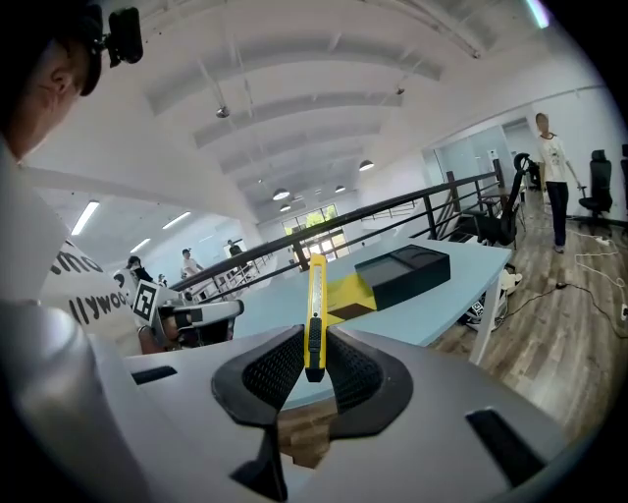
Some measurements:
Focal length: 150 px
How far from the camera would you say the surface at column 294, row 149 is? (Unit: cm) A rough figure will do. 375cm.
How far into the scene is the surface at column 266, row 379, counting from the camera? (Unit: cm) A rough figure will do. 7cm.
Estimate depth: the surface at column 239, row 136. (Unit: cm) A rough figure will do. 261cm.
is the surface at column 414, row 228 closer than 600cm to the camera Yes.
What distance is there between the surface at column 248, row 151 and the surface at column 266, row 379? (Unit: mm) 4396mm.
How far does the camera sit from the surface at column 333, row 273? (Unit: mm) 781mm.
